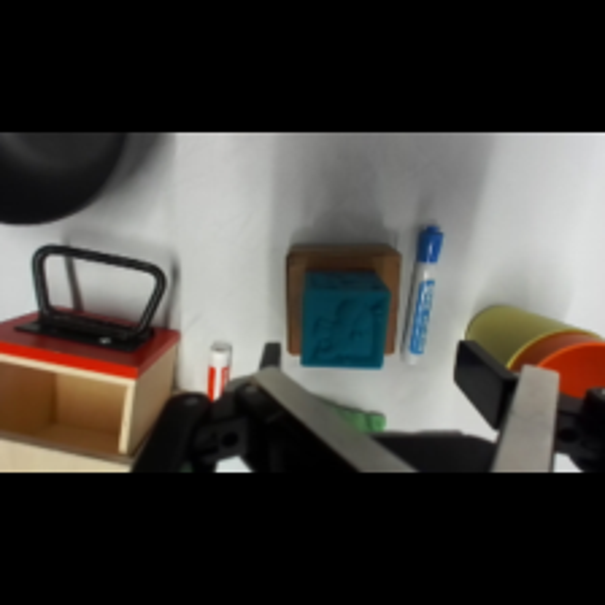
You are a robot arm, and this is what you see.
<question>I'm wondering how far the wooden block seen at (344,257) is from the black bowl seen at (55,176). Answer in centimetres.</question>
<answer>Roughly 23.8cm</answer>
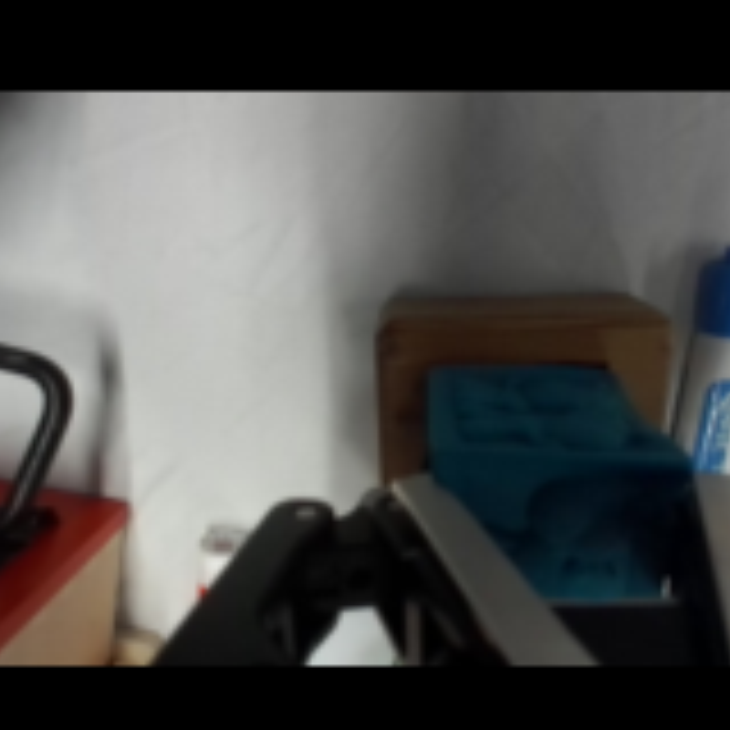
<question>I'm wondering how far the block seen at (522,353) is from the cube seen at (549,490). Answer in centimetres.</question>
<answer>Roughly 5.5cm</answer>
